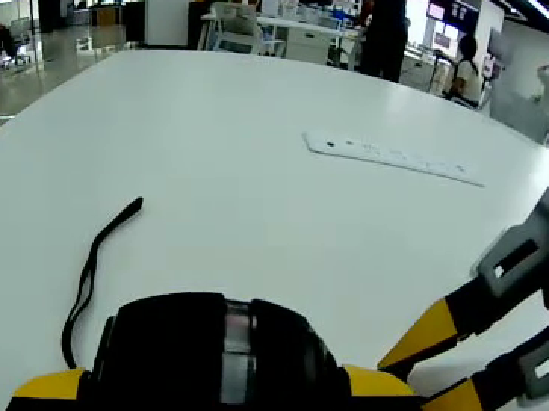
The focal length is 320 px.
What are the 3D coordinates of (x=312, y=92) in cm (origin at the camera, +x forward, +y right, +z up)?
(59.8, 7.8, 22.0)

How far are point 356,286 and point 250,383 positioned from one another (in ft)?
0.523

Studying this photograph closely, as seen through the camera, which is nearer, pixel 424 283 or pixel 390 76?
pixel 424 283

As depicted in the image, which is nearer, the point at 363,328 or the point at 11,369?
the point at 11,369

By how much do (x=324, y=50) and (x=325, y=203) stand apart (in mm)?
2978

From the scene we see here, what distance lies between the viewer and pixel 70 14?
407.9 centimetres

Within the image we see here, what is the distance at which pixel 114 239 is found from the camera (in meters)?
0.209

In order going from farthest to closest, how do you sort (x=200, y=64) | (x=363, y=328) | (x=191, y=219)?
1. (x=200, y=64)
2. (x=191, y=219)
3. (x=363, y=328)

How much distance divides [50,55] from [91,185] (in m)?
4.967

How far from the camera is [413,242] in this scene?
0.889 feet

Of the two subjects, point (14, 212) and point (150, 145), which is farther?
point (150, 145)

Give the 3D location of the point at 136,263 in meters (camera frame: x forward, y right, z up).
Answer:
(0.197, -0.091, -0.039)

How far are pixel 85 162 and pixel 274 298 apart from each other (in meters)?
0.234

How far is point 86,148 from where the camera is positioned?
0.306 meters

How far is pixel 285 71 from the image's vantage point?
0.723m

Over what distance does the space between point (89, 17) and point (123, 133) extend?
19.210 feet

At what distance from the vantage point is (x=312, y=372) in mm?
85

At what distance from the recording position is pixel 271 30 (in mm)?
2790

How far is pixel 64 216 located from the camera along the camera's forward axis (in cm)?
21.7

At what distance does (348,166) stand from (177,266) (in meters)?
0.235

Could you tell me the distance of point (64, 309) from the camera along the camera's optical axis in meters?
0.155

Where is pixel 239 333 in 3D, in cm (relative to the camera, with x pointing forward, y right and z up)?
(8.0, -0.9, -3.4)

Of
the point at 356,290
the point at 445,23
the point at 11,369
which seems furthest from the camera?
the point at 445,23
